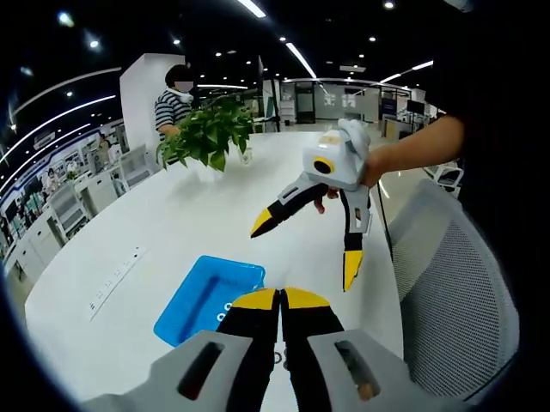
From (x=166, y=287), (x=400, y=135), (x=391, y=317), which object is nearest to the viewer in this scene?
(x=391, y=317)

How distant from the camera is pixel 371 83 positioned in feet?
15.052

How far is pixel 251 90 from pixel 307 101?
199.8cm

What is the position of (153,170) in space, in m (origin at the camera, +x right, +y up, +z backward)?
(-1.886, 0.553, -2.226)

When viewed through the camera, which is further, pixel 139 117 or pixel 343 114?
pixel 343 114

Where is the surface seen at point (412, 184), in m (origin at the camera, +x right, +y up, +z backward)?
(2.213, 0.379, -2.388)

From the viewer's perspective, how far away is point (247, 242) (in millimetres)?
397

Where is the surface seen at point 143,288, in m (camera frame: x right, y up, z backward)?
(-0.282, -0.172, -0.274)

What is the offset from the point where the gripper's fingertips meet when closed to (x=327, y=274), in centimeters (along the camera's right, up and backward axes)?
(8.5, -6.3, -18.9)

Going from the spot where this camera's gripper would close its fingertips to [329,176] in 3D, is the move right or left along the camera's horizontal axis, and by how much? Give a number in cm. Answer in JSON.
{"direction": "right", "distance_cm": 5.9}

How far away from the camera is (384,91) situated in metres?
4.483

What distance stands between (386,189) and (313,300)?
8.972 feet

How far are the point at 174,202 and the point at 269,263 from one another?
461mm

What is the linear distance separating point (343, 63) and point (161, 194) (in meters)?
5.851

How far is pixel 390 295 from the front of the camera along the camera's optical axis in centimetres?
24.0

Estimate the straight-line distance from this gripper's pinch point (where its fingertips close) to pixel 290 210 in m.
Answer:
0.156

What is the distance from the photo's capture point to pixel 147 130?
228.9cm

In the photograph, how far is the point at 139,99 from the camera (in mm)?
1966

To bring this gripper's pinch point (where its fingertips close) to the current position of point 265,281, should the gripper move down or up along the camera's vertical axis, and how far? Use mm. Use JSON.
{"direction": "down", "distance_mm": 74}

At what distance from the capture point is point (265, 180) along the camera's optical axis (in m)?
0.683

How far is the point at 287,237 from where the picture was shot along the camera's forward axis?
40.2 cm

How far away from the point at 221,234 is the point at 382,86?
6.870 metres

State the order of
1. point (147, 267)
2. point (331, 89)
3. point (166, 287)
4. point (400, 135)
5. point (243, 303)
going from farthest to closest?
point (331, 89) > point (400, 135) > point (147, 267) > point (166, 287) > point (243, 303)

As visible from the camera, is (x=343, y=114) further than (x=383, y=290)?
Yes

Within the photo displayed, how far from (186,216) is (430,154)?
24.25 inches

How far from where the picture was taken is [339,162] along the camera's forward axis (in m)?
0.190

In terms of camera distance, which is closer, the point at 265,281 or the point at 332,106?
the point at 265,281
